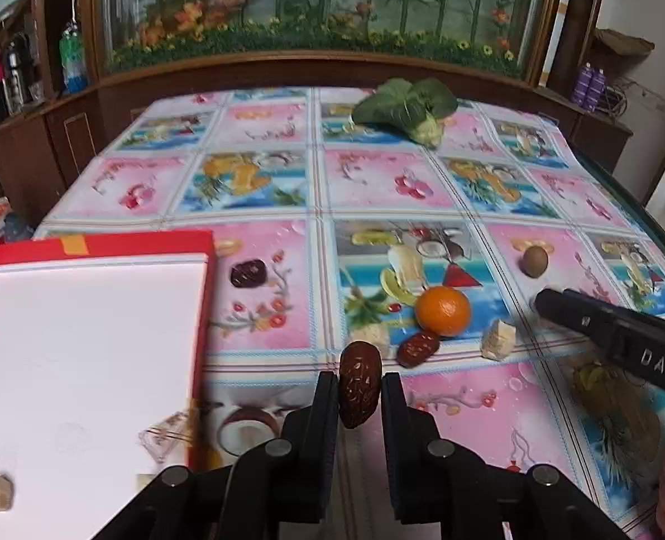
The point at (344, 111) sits 0.49 metres from the camera.
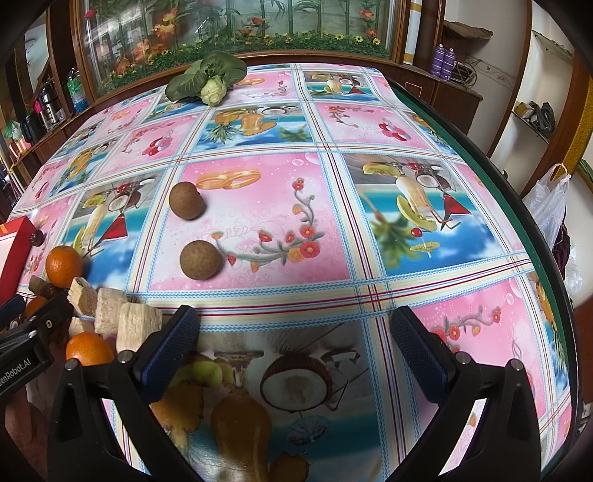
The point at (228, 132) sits 0.23 metres from the camera.
